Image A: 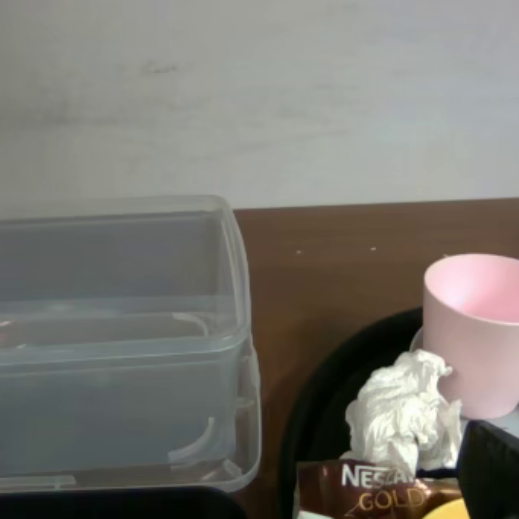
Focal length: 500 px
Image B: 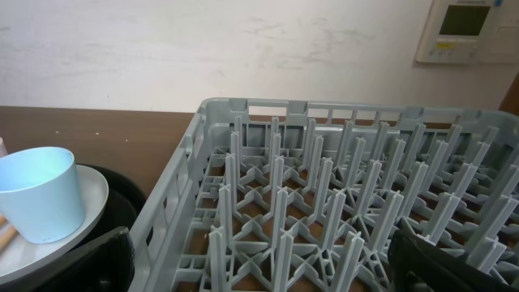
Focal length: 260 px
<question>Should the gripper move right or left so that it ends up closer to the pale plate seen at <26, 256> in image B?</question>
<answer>left</answer>
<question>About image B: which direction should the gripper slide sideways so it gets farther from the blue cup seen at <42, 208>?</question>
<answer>right</answer>
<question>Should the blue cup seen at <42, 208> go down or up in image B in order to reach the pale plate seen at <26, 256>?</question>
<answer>down</answer>
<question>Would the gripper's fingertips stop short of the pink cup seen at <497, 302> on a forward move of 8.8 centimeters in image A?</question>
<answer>Yes.</answer>
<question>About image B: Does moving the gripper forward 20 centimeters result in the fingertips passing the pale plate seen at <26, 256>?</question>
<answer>Yes.</answer>
